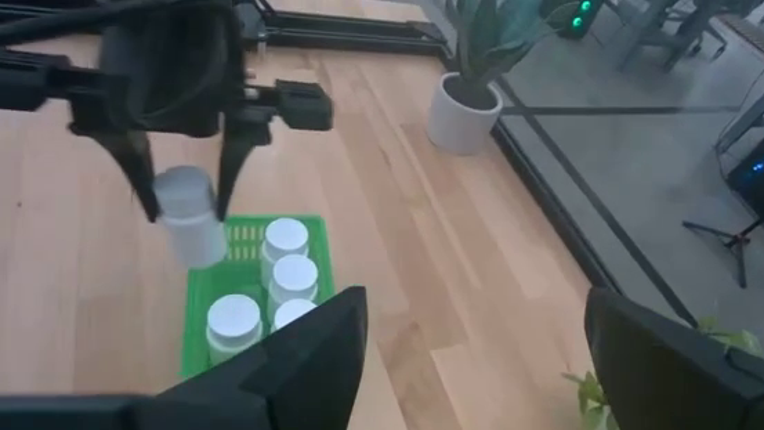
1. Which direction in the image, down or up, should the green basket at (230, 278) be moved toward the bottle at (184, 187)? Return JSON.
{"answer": "up"}
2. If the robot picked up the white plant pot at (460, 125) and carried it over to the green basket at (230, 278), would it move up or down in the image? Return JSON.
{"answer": "down"}
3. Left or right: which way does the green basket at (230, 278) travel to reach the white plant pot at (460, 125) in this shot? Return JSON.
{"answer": "right"}
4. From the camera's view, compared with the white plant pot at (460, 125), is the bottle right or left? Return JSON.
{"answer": "left"}
